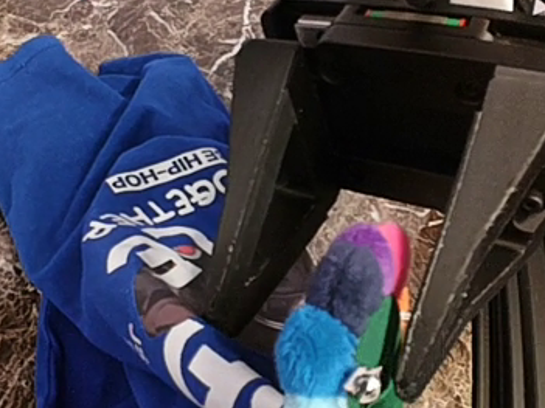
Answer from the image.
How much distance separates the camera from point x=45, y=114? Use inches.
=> 11.7
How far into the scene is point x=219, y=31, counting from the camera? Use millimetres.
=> 467
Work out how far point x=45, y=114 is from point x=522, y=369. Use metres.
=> 0.335
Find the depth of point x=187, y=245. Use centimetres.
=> 17.3
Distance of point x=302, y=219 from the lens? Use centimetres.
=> 16.4
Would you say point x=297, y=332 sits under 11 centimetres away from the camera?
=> Yes.
